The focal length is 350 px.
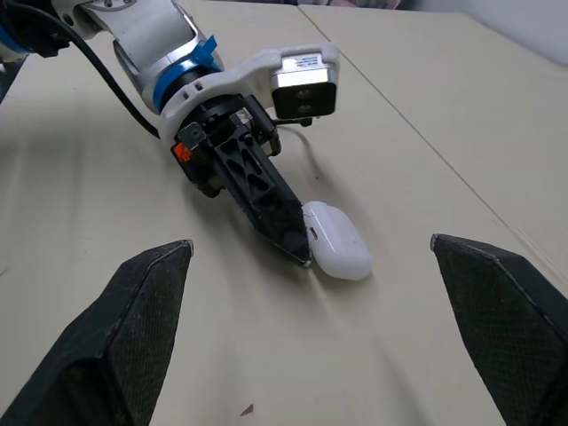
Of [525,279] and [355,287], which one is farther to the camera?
[355,287]

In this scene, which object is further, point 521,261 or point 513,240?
point 513,240

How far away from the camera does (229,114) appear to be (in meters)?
0.204

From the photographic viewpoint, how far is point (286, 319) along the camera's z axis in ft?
0.622

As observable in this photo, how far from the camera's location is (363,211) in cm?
25.9

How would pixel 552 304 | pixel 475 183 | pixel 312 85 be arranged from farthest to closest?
pixel 475 183 → pixel 312 85 → pixel 552 304

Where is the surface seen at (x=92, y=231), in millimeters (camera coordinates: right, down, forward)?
(-120, 10, 214)

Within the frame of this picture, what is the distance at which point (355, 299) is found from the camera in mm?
204

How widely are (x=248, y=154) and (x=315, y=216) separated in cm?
5.8

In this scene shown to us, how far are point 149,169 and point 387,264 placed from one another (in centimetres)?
18.4

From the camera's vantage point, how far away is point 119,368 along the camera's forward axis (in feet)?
0.197

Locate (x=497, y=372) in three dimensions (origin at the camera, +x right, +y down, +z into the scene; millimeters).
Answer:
(46, 34, 74)

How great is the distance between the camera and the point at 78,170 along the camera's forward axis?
24.8 cm

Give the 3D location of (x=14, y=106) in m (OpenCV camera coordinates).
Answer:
(-0.232, -0.092, 0.291)

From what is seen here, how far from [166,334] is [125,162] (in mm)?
211

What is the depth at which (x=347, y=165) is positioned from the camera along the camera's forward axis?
0.979 feet

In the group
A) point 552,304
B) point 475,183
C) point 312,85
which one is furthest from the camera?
point 475,183

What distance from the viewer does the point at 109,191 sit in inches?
9.36

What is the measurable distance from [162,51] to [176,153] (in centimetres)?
7.2

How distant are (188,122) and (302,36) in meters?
0.388

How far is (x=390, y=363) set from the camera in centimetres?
18.0

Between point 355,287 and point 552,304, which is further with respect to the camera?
point 355,287

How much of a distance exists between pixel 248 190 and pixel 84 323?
0.451ft
